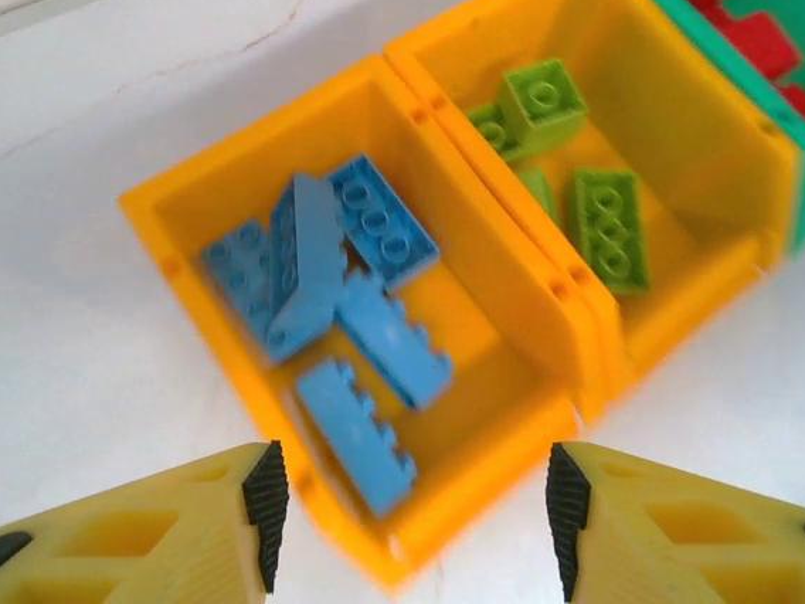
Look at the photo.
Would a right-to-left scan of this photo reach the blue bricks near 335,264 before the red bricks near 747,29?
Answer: no
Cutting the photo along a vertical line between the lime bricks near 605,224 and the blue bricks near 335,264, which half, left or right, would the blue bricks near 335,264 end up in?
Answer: left
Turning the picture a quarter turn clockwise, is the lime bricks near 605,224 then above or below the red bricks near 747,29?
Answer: above
